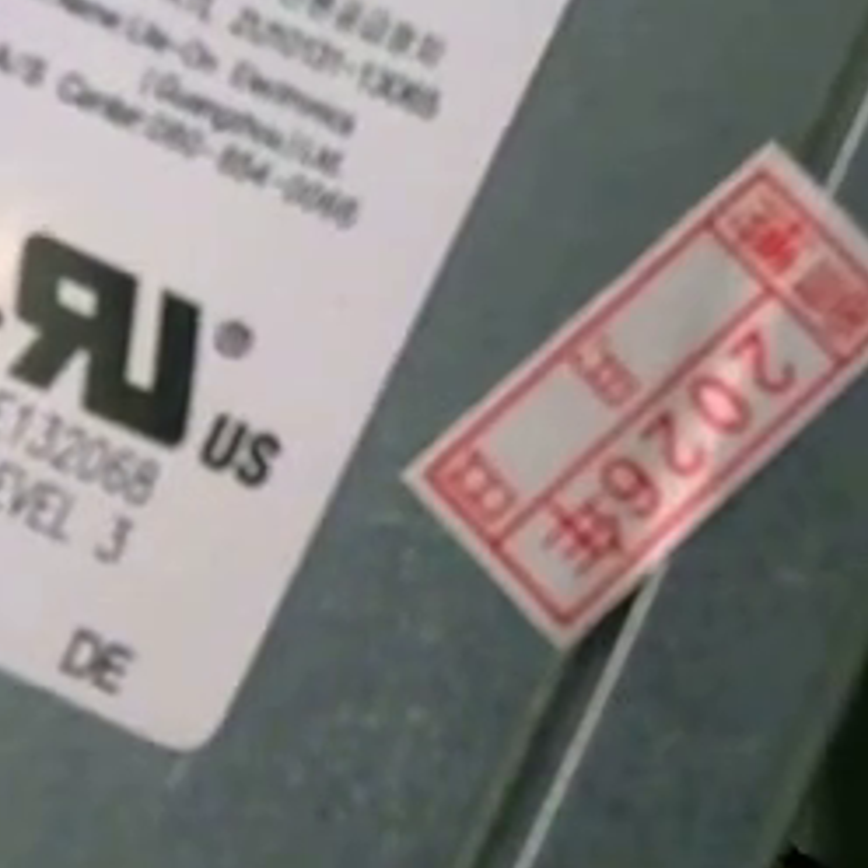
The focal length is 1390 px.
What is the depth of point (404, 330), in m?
0.041
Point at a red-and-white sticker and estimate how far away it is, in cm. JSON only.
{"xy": [666, 393], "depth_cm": 4.1}
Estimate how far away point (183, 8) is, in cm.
4.2
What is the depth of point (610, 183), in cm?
4.2
